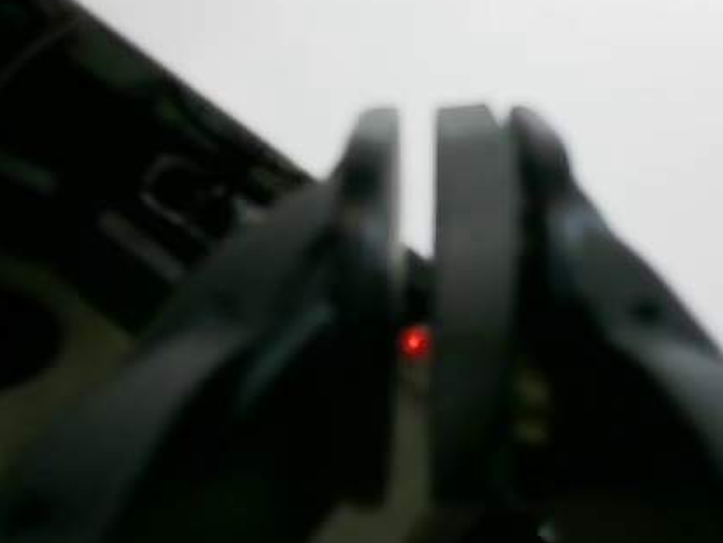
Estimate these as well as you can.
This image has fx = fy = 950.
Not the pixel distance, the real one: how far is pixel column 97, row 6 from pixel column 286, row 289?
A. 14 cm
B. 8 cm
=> B
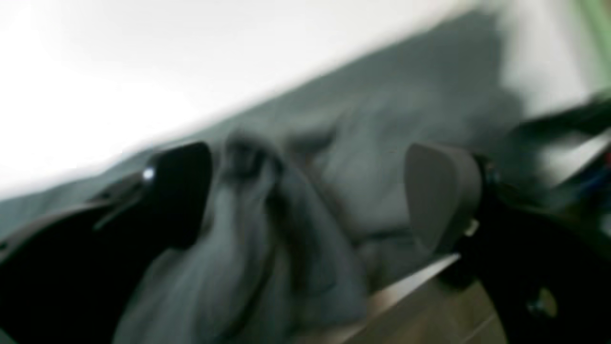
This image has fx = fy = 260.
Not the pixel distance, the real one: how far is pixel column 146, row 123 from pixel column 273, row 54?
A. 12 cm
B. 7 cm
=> A
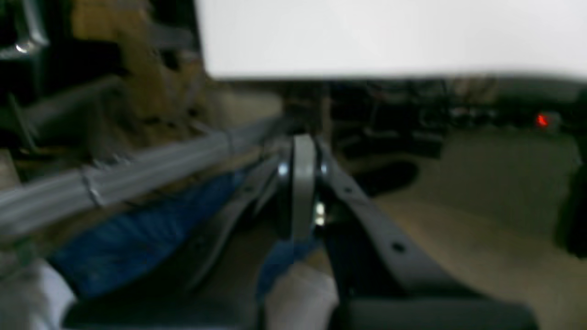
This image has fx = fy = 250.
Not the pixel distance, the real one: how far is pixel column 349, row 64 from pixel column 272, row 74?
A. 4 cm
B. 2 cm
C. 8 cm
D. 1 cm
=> C
